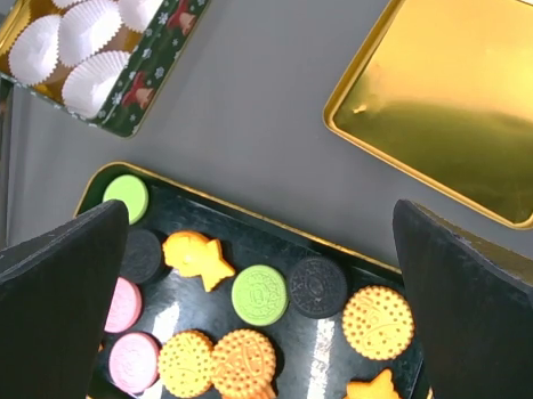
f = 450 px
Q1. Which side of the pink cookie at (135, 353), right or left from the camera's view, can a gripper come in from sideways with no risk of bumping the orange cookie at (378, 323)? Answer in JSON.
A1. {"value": "left"}

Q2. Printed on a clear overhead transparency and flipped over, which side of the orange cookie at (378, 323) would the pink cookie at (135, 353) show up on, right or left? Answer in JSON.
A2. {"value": "right"}

